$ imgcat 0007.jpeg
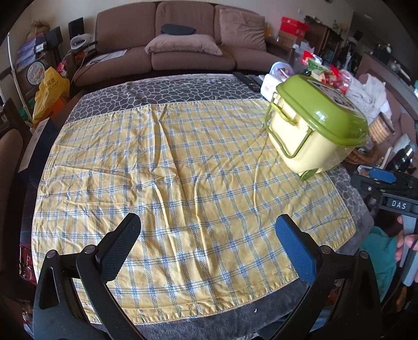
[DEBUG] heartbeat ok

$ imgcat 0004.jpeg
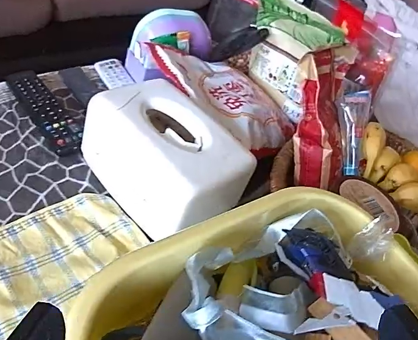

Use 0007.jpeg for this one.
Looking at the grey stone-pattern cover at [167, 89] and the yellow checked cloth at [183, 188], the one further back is the grey stone-pattern cover.
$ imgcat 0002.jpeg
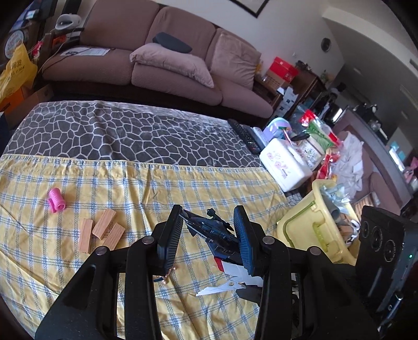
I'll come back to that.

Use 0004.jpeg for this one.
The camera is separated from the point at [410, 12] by 111.4 centimetres.
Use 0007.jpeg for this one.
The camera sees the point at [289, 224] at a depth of 8.9 centimetres.
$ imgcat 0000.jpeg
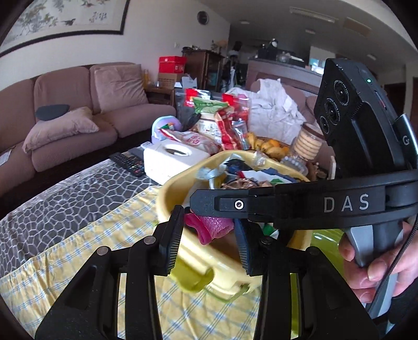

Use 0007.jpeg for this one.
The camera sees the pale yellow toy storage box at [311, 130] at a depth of 22.9 centimetres.
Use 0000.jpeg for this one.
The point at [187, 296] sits 20.1 centimetres from the camera.
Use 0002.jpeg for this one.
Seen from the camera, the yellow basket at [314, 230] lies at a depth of 21.0 centimetres.
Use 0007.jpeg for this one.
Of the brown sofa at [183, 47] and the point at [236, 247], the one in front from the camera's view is the point at [236, 247].
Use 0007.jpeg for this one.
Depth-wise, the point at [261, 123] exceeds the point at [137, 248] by 23.4 centimetres.
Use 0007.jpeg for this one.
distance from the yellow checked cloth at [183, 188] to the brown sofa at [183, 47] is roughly 101.4 centimetres
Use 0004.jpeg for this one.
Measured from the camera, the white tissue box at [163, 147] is 35.1 centimetres away.
